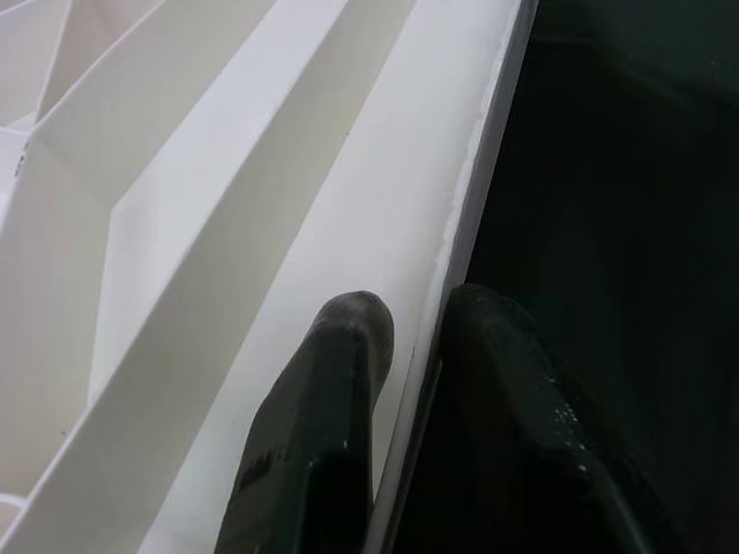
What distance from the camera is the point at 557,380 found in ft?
0.205

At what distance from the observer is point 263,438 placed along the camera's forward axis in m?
0.062

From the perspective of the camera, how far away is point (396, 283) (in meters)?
0.145

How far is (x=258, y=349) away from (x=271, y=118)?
0.075 meters

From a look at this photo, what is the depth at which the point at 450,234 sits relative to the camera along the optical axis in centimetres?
9.6

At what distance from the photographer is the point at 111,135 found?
0.174 metres

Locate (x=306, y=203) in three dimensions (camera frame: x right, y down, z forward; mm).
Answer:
(-23, -26, 165)

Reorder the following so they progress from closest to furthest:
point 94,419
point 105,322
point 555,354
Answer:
point 555,354
point 94,419
point 105,322

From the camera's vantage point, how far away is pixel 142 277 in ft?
0.529

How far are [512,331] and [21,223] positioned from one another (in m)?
0.147

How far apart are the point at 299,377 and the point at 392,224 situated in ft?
0.318

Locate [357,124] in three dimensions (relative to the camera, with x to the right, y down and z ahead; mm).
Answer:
(-6, -60, 182)

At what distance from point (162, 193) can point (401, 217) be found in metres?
0.095

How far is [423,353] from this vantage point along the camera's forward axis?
8.5 cm

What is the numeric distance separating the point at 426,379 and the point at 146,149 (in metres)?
0.160

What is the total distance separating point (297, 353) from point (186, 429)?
0.242 feet

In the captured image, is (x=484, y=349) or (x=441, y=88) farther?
(x=441, y=88)

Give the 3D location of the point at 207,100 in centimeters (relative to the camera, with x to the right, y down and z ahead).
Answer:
(-7.3, -7.8, 20.7)

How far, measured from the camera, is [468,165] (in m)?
0.111

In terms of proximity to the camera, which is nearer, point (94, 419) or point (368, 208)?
point (94, 419)

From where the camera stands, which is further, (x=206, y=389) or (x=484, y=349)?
(x=206, y=389)

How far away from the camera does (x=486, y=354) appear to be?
7.1 centimetres

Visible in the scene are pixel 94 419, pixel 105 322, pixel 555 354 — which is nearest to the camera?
pixel 555 354
